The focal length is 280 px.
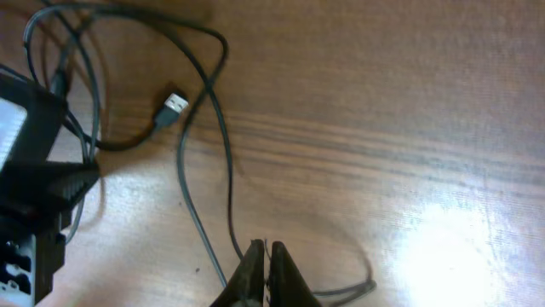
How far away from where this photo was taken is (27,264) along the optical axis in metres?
0.16

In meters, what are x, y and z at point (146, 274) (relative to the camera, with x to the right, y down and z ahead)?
(-0.133, 0.131, 0.295)

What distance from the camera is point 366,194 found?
20.4 cm

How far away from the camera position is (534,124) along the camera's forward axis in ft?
0.53

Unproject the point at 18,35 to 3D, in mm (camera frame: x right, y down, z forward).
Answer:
(-197, -92, 215)

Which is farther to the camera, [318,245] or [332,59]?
[318,245]

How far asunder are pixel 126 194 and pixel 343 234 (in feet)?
0.65

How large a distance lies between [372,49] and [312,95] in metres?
0.05

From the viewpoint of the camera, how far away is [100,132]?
23.4 centimetres

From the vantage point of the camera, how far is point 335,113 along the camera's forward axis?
7.31 inches

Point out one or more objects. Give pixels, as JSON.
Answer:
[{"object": "thin cable", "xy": [230, 179]}]

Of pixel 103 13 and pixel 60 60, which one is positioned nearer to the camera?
pixel 103 13

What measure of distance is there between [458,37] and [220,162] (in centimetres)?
17.6

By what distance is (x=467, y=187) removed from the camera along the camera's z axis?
0.18 meters

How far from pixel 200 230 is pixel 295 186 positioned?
0.10m

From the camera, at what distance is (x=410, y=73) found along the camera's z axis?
0.17 metres

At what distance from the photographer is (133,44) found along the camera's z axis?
0.20 m

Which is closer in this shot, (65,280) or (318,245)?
(318,245)
